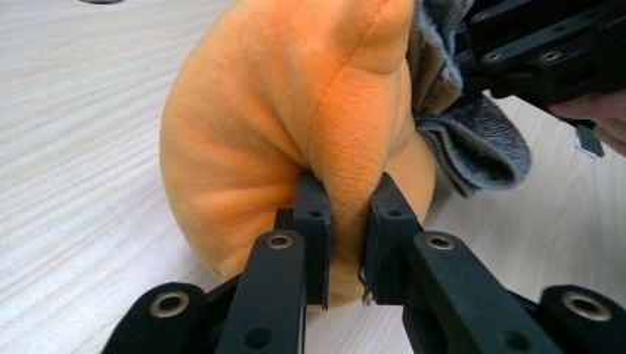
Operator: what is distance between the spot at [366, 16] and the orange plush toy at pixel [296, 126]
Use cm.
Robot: Approximately 3.5 cm
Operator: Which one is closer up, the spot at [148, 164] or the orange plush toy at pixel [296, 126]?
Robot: The orange plush toy at pixel [296, 126]
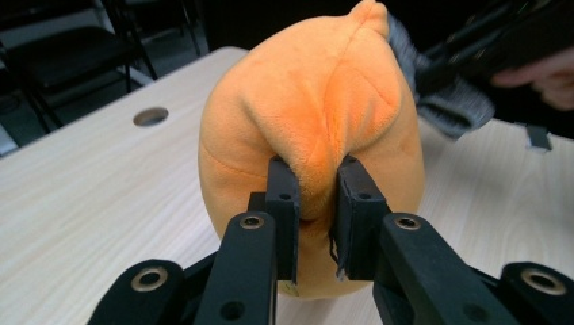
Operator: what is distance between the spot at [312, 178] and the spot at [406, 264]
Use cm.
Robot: Approximately 3.8 cm
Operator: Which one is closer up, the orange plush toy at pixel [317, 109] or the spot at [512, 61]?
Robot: The orange plush toy at pixel [317, 109]
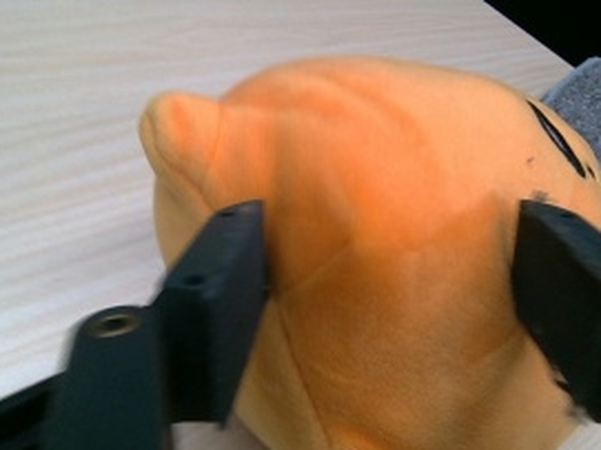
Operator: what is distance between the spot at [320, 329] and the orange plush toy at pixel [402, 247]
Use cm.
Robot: Approximately 2.3 cm
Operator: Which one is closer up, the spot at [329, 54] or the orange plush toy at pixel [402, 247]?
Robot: The orange plush toy at pixel [402, 247]
